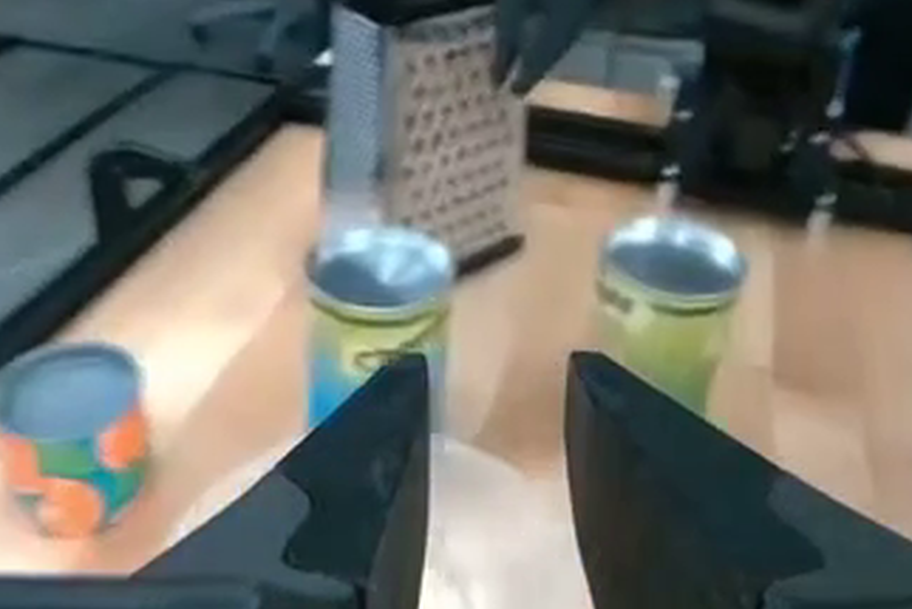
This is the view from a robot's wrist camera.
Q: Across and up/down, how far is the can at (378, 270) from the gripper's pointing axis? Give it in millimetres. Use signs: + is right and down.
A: (-25, 106)
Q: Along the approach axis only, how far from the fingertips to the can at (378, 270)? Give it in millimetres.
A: 291
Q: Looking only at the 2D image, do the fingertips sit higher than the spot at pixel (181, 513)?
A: yes
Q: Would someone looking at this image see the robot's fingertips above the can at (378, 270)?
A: no
